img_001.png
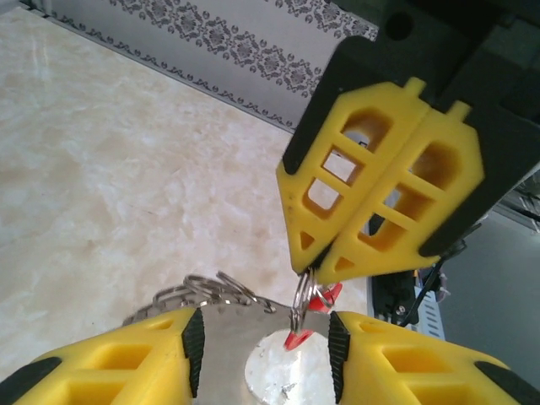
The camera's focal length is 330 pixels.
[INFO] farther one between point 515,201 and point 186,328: Point 515,201.
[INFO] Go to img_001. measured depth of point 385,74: 7.6 cm.
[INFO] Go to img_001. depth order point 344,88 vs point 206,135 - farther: Point 206,135.
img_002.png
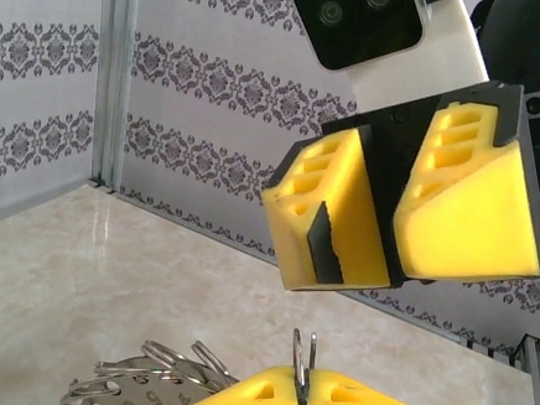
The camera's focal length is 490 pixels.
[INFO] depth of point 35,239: 63.7 cm.
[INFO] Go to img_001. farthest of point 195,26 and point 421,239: Point 195,26.
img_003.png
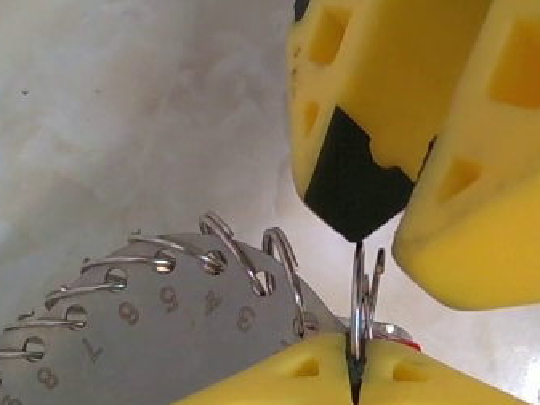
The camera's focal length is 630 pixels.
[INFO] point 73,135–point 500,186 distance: 14.6 cm.
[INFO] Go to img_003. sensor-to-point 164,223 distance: 17.9 cm.
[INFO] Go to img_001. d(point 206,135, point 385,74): 51.0 cm.
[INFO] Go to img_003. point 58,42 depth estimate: 19.5 cm.
